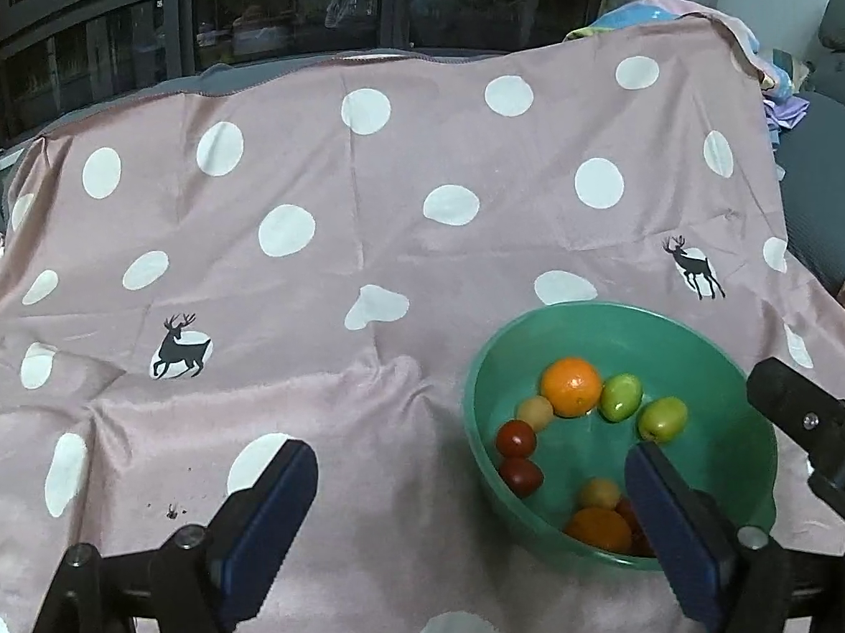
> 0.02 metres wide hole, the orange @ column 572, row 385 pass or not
Nope
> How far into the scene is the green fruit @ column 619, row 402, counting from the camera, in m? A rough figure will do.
Close to 0.32 metres.
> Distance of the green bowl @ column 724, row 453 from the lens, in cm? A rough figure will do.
28 centimetres or so.
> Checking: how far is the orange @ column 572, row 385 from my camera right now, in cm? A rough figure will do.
Maybe 32 centimetres.
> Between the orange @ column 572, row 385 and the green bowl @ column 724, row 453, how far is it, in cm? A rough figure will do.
13 centimetres or so.
